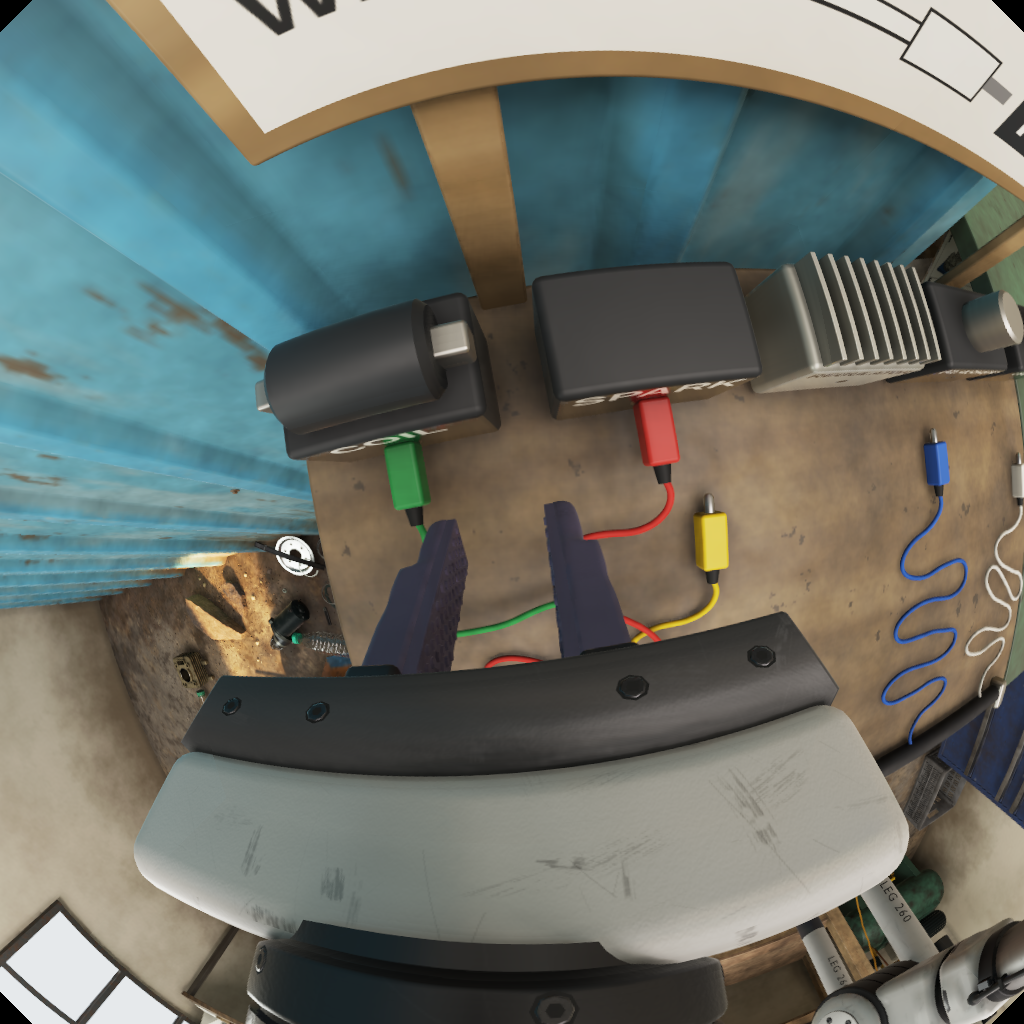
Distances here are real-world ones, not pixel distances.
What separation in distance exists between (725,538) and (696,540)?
0.051 ft

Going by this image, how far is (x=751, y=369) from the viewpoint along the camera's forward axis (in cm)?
13.5

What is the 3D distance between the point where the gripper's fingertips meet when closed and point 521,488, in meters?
0.057

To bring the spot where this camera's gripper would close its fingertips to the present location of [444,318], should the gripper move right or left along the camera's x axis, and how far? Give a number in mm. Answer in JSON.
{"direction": "left", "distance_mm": 22}

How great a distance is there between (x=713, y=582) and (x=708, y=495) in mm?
44

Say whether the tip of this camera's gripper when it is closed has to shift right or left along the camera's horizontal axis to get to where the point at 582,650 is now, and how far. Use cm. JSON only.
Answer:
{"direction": "right", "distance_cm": 1.7}

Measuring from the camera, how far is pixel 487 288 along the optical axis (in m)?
0.178

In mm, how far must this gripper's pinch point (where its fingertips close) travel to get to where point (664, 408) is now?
83

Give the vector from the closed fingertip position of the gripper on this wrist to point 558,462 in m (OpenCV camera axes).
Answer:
(0.025, -0.032, 0.051)

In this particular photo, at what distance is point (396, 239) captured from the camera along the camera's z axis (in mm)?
190

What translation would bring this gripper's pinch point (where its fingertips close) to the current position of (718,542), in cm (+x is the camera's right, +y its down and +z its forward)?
(10.2, 0.6, 3.5)

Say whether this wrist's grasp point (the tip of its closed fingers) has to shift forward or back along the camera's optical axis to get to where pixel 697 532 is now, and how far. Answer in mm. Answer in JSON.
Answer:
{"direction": "forward", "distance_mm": 43}

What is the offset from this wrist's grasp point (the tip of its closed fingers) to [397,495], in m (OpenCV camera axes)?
(-0.045, -0.015, 0.020)

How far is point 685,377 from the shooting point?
0.138 metres

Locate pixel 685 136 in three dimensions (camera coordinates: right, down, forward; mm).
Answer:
(76, -164, 121)

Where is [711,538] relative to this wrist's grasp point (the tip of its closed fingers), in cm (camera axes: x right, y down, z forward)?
(9.8, 0.4, 3.5)

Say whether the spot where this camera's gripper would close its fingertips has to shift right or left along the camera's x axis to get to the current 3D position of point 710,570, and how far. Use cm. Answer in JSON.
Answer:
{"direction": "right", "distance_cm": 10.0}

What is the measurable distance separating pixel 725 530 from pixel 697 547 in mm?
17

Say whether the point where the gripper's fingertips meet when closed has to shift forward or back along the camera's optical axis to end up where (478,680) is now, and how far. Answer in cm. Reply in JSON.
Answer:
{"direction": "back", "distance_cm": 9.0}

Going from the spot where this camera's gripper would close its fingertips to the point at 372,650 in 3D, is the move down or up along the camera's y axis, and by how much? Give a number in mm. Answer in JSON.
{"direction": "down", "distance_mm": 24}
